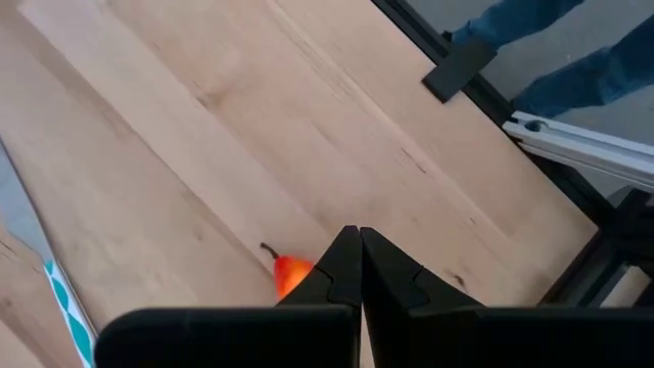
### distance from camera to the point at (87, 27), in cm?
23.1 centimeters.

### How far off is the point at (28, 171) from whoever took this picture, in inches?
8.5 inches.

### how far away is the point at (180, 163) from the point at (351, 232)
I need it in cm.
16.8 centimeters.

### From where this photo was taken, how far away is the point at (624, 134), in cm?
26.6 centimeters.

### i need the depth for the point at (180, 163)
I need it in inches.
8.9 inches.

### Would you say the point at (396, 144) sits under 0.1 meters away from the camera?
No.

